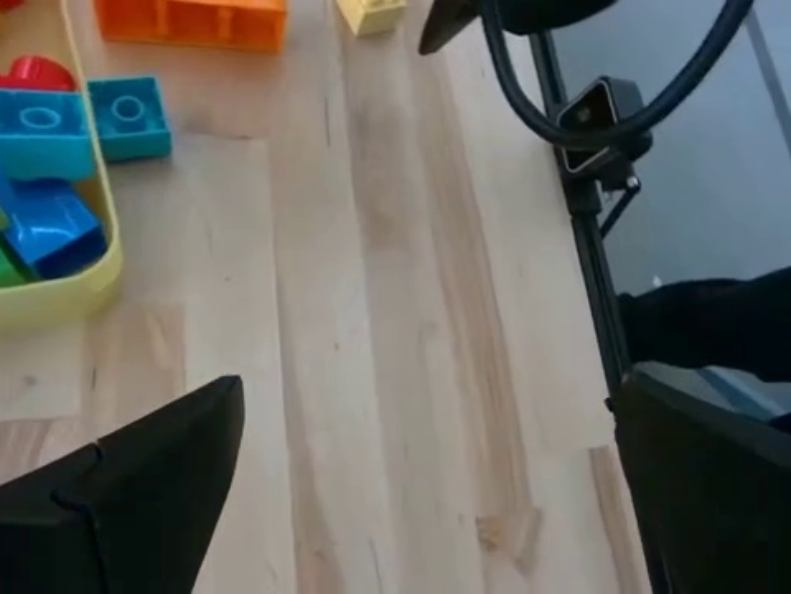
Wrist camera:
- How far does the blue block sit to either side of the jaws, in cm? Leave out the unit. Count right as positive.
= -13.0
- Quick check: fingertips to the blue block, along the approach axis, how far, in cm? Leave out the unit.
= 17.4
